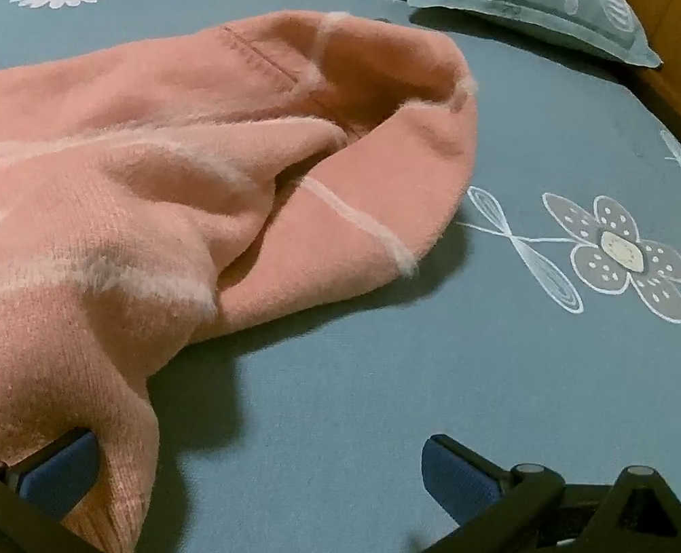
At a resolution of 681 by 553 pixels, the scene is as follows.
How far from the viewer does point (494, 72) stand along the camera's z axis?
0.581m

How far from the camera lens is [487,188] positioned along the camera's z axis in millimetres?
392

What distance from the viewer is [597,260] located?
36.9 cm

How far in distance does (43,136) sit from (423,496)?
327 millimetres

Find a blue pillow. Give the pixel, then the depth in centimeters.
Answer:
(538, 2), 63.0 centimeters

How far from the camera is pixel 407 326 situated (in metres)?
0.278

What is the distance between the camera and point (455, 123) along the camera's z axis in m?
0.291

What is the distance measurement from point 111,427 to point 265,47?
27.6cm

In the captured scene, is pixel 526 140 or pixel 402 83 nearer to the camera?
pixel 402 83

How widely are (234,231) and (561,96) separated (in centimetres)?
54.5

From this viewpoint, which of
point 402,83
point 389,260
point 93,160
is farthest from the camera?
point 402,83

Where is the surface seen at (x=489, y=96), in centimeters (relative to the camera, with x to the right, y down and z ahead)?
(16.8, -19.7, 52.2)

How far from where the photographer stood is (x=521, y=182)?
16.29 inches

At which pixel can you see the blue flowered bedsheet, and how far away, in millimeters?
(517, 396), 264 millimeters

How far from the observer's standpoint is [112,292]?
13.7 centimetres

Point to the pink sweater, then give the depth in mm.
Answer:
(63, 205), 145 mm

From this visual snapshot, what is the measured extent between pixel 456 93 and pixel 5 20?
0.533 metres

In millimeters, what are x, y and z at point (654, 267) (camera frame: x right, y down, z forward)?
(278, -14, 390)

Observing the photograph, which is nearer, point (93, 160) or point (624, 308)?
point (93, 160)

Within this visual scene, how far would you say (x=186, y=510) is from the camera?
0.605 ft
